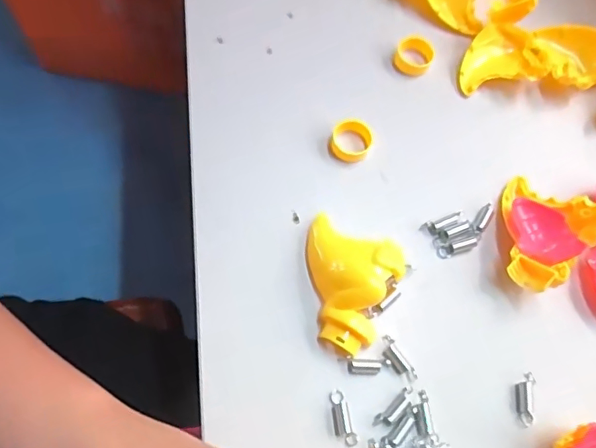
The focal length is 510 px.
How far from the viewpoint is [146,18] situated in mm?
968

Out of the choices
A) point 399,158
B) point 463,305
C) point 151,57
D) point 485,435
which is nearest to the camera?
point 485,435

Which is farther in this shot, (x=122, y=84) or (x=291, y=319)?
(x=122, y=84)

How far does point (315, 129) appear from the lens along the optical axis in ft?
1.098

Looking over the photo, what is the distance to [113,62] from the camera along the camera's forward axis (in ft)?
3.568

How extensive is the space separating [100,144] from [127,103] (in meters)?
0.116

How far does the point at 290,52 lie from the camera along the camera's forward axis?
0.357 metres

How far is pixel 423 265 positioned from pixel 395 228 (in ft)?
0.093

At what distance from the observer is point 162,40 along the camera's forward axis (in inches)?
39.73

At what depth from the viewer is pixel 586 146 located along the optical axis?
1.139 feet

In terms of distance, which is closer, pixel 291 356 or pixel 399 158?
pixel 291 356

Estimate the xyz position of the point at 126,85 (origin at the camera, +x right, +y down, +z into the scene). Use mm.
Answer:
(-384, -310, 1131)

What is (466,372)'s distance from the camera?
284mm

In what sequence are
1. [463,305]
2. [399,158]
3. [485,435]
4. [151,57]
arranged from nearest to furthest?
1. [485,435]
2. [463,305]
3. [399,158]
4. [151,57]

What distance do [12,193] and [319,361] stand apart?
45.63 inches

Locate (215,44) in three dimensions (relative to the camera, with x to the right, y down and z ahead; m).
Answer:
(-0.057, -0.125, 0.352)

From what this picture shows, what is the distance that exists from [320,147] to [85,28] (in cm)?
90.4

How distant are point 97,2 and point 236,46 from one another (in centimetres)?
76.1

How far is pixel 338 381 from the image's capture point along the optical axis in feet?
0.910

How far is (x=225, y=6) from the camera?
35.8cm

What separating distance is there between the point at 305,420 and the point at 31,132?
1.144m

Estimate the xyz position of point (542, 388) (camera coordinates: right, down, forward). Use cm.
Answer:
(13.7, 9.2, 28.4)
